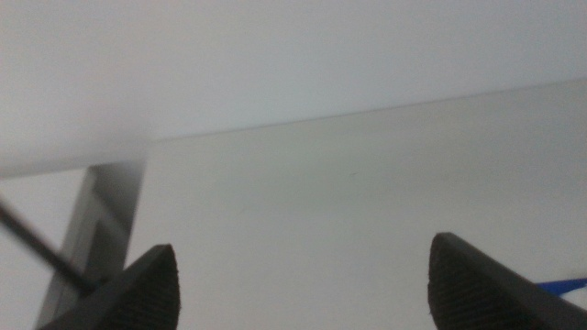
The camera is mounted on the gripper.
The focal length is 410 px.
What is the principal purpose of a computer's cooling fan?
A cooling fan moves air to carry heat away from the computer's components.
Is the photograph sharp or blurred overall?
Blurred overall.
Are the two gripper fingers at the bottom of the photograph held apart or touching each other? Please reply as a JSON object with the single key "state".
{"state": "apart"}
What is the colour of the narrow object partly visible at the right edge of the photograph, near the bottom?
The narrow object is blue.
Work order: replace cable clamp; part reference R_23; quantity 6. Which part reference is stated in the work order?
The part reference stated in the work order is R_23.
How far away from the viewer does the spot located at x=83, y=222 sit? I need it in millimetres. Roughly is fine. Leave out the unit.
630
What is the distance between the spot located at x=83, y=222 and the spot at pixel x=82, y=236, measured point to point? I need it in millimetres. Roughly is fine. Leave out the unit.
26
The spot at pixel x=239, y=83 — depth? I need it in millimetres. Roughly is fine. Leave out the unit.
607
